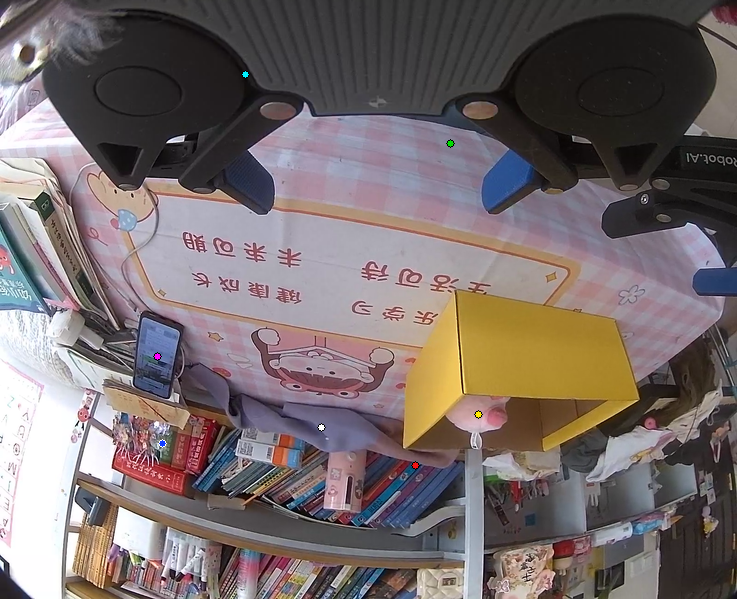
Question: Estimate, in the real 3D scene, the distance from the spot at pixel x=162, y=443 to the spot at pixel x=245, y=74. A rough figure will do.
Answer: 82 cm

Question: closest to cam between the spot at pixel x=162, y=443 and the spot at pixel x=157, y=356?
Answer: The spot at pixel x=157, y=356

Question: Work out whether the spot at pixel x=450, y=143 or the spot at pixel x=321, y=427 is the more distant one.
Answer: The spot at pixel x=321, y=427

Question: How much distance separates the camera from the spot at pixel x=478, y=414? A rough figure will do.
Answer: 34 cm

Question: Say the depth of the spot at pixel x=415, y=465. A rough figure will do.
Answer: 77 cm

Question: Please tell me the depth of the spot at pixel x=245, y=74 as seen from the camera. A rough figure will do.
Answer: 5 cm

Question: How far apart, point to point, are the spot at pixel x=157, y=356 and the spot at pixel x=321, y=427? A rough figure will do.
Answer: 33 cm

